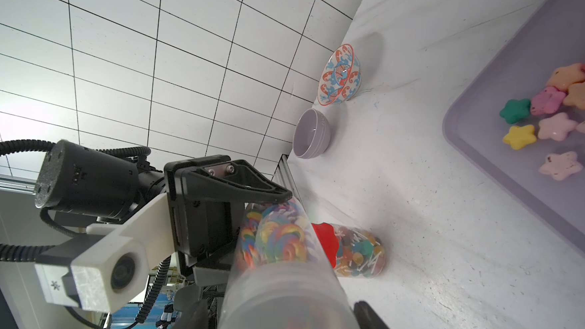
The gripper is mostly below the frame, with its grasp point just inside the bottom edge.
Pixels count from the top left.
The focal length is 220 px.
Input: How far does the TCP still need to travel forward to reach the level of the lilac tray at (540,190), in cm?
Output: About 12.7 centimetres, forward only.
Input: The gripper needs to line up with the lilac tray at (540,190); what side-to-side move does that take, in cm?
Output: 24.7 centimetres to the right to line up with the lilac tray at (540,190).
